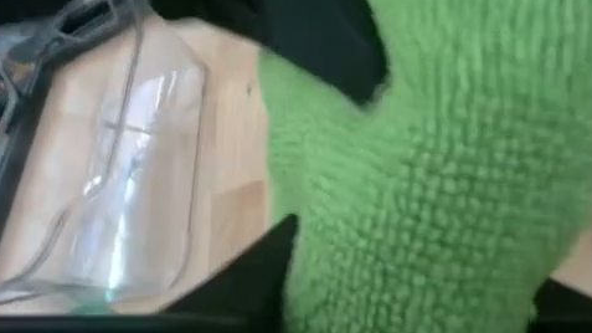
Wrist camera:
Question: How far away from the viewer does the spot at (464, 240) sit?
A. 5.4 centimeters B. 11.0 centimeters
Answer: A

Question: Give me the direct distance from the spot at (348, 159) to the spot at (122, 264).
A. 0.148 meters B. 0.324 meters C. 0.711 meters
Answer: B

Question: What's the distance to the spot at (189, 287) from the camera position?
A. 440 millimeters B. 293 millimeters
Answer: B

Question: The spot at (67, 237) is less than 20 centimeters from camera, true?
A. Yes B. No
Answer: B

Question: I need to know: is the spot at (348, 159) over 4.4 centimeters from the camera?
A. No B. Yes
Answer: B

